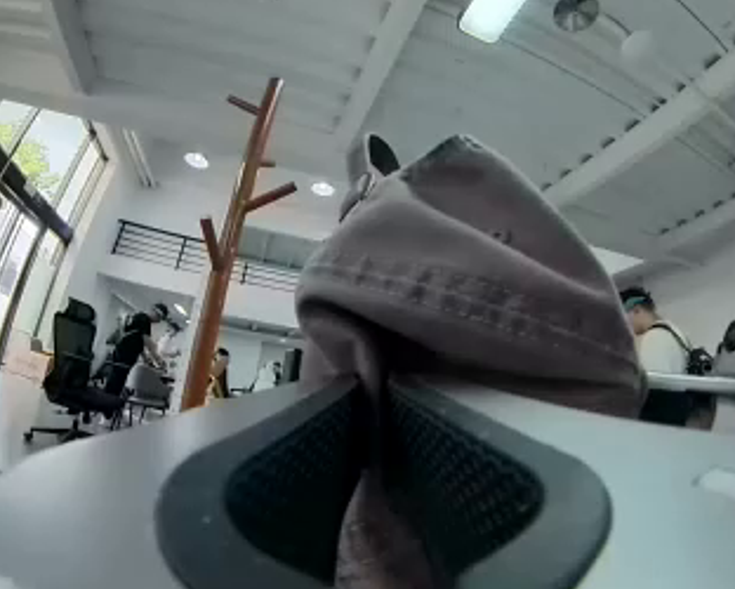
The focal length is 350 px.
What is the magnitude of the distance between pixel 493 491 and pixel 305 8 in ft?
6.677

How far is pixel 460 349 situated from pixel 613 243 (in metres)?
4.388

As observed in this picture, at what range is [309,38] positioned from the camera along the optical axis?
1609 mm

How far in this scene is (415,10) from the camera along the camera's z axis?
48.97 inches

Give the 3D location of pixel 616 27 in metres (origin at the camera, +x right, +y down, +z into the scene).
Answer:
(1.170, -1.147, 1.117)

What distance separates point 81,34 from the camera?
144.7 cm

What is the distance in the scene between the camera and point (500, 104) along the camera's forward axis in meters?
1.995

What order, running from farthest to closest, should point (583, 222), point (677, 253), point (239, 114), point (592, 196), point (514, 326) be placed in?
point (677, 253), point (583, 222), point (592, 196), point (239, 114), point (514, 326)

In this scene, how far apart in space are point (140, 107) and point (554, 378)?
2751 millimetres

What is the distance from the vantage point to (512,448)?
0.073m

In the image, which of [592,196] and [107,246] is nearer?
[592,196]

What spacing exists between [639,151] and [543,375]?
2894mm

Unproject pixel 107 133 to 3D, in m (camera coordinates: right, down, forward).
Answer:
(-4.215, -2.339, 4.518)

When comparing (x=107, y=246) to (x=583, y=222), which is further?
(x=107, y=246)

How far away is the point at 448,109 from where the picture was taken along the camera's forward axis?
2.092 m

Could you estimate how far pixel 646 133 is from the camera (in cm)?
194.9

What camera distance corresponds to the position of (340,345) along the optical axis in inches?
4.57

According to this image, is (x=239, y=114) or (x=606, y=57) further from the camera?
(x=239, y=114)

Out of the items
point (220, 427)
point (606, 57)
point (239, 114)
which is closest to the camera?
point (220, 427)

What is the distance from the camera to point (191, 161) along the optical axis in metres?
5.594

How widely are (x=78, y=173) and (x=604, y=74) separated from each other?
693.6 cm

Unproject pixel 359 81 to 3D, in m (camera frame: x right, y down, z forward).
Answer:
(-0.050, -1.236, 1.821)

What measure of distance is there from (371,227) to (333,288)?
2.3cm
